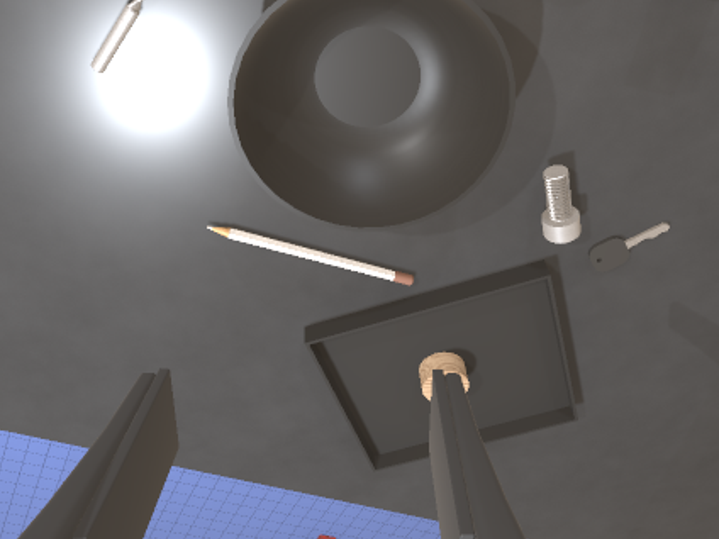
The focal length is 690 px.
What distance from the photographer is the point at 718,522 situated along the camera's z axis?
2.433 feet

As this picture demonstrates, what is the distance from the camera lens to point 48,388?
55.0 cm

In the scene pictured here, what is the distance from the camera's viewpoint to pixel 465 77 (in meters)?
0.387

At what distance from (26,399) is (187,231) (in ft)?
0.707

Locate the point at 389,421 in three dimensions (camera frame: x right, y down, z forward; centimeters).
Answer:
(2.6, 13.0, 59.5)

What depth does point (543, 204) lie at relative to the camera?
0.466 metres

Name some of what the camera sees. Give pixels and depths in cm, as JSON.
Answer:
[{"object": "key", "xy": [619, 248], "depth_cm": 48.9}, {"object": "bolt", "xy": [558, 207], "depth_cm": 44.5}, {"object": "tray", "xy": [467, 326], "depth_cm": 53.0}, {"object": "cylinder", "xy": [441, 361], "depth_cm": 53.8}, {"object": "pencil", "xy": [314, 255], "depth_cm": 47.4}]

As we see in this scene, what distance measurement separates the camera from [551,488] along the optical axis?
26.79 inches

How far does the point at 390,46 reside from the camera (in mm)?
388

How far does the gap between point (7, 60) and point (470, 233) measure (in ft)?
0.982

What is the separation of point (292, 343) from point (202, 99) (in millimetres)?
206

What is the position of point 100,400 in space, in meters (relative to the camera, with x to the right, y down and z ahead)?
(-0.206, 0.105, 0.562)

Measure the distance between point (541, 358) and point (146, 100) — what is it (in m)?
0.355

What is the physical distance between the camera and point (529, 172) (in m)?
0.449

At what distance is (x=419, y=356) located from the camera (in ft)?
1.797
